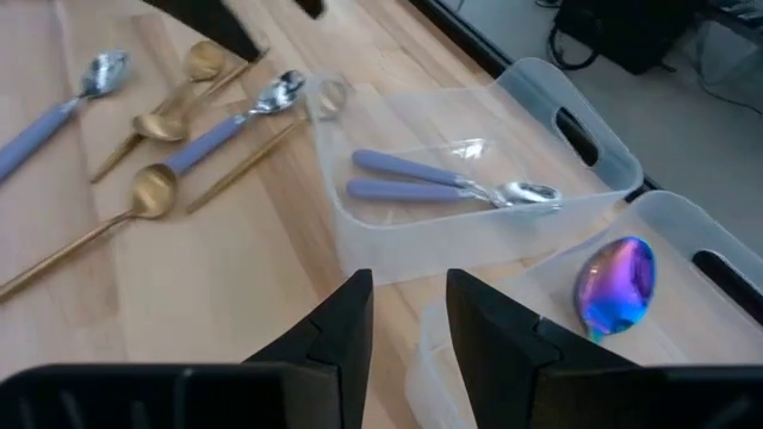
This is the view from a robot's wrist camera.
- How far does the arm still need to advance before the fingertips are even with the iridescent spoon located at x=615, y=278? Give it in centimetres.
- 11.2 centimetres
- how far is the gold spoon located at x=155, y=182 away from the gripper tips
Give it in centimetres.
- 23.0 centimetres
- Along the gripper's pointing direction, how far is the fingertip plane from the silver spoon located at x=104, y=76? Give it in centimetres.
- 25.3 centimetres
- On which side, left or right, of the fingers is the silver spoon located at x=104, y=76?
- left
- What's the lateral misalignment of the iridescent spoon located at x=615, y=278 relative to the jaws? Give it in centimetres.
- 13.5 centimetres right
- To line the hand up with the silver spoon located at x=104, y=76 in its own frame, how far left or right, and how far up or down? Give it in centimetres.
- 24.7 centimetres left, 5.3 centimetres up
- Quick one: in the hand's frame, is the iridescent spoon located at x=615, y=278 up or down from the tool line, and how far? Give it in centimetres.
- 6.3 centimetres down
